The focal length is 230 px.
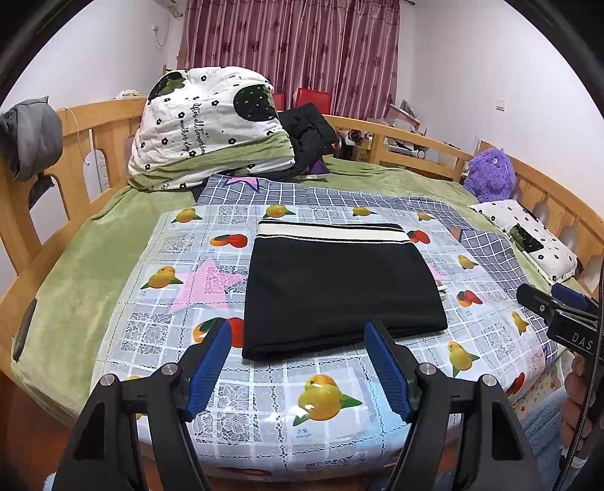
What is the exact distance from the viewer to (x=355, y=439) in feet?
0.665

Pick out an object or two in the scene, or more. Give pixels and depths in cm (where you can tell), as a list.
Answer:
- green bedspread (87, 264)
- rolled quilt (204, 125): 63.3 cm
- dark jacket (305, 132): 83.6 cm
- fruit-printed plastic sheet (324, 407): 23.3 cm

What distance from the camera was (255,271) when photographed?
1.252ft

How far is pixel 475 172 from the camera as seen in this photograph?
41.87 inches

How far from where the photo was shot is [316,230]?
0.452 metres

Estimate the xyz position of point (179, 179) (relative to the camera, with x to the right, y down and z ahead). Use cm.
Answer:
(-41.2, -29.1, 70.2)

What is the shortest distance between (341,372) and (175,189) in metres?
0.793

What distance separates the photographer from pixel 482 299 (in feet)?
1.307

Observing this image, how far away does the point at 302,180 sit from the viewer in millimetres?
846

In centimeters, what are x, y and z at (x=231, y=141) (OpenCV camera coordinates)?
(-22.1, -40.4, 68.1)

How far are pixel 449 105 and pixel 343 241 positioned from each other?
207.5cm

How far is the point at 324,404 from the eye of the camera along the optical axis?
0.236m

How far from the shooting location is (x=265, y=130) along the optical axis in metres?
0.685

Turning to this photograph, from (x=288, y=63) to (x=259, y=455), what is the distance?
2677 mm

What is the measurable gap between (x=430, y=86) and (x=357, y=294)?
2.524 metres

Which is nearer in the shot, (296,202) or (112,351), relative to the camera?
(112,351)

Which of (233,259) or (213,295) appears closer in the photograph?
(213,295)

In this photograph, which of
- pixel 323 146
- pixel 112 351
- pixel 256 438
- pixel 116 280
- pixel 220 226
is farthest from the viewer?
pixel 323 146
